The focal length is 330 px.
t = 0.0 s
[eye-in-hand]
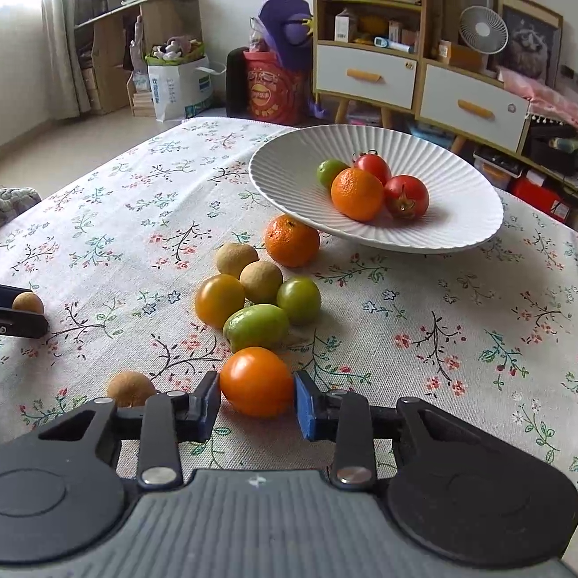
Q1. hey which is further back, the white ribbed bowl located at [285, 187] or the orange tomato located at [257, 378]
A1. white ribbed bowl

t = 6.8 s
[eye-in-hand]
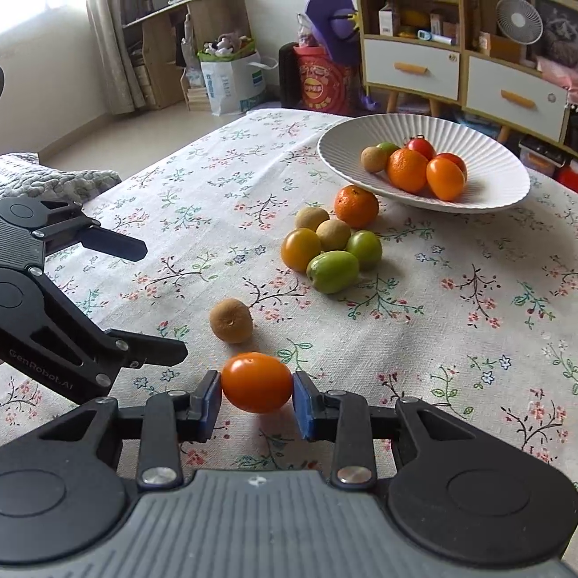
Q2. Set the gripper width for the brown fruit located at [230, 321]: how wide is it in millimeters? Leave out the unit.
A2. 25

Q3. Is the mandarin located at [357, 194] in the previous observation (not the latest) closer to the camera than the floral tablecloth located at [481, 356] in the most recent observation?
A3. No

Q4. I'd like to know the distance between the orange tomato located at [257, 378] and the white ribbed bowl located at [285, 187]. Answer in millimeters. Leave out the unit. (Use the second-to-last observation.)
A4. 168

